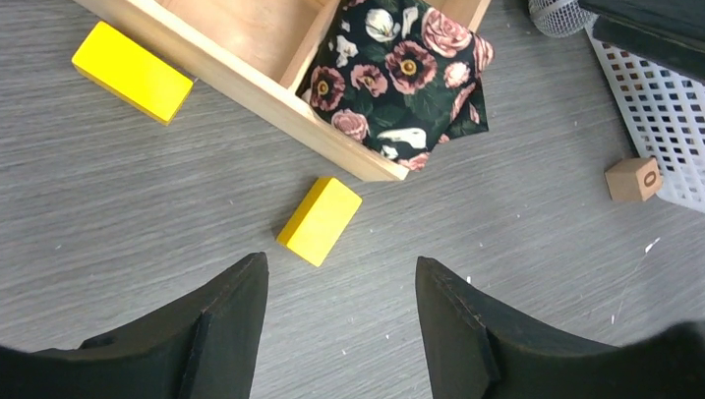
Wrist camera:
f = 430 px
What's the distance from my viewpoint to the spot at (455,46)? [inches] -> Estimated at 7.5 inches.
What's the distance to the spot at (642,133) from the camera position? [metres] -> It's 0.383 metres away.
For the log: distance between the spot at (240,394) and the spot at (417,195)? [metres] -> About 0.222 metres apart.
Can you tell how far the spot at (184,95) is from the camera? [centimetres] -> 22.0 centimetres, roughly.
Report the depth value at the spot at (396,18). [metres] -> Approximately 0.196 metres.
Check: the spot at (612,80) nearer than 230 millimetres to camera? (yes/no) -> No.
